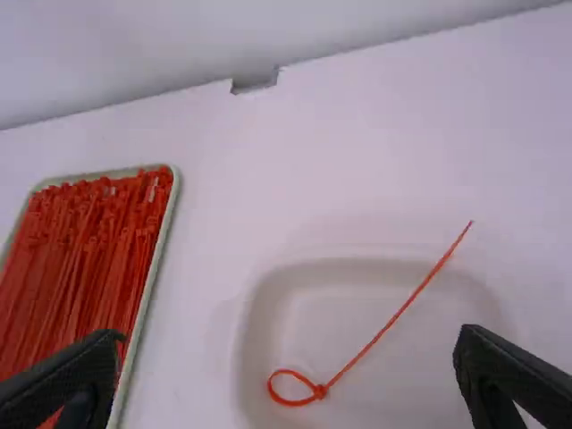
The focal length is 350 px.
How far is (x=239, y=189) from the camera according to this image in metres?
0.38

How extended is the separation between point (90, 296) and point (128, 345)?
8.1 centimetres

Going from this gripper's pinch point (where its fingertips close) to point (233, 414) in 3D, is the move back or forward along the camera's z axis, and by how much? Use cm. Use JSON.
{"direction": "forward", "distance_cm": 14.7}

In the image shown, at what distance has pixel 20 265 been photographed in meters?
0.44

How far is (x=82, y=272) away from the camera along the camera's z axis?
1.279 feet

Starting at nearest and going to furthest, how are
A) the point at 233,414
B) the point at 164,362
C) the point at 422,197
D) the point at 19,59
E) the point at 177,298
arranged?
the point at 233,414, the point at 422,197, the point at 164,362, the point at 177,298, the point at 19,59

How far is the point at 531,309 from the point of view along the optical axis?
241 mm

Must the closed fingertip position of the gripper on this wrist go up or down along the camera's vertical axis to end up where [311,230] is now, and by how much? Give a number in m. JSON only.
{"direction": "up", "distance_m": 0.024}

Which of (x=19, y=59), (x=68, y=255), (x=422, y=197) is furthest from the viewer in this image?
(x=19, y=59)

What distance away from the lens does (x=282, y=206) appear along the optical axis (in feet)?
1.15

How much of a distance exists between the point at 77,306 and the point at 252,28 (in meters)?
0.37

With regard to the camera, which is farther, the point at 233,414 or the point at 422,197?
the point at 422,197

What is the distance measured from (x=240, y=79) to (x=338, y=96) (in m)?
0.15

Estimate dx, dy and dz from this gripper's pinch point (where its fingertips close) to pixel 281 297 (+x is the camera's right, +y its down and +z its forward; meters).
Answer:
(-0.006, 0.031, 0.201)

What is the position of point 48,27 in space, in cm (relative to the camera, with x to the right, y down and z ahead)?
(-30.8, -24.7, 44.8)

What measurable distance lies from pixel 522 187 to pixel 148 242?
0.35m

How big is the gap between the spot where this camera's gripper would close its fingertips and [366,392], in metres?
0.19

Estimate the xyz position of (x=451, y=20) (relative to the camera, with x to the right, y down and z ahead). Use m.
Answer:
(0.179, -0.216, 0.377)

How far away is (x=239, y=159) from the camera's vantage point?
39.5cm

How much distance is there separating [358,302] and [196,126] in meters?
0.30

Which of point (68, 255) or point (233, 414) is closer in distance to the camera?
point (233, 414)

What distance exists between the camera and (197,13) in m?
0.41

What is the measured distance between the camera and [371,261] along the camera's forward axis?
264 millimetres

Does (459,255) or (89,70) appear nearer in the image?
(459,255)

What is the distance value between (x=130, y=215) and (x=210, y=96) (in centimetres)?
18.8

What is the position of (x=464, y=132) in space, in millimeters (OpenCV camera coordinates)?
(159, -77, 313)

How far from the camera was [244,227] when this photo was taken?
355 millimetres
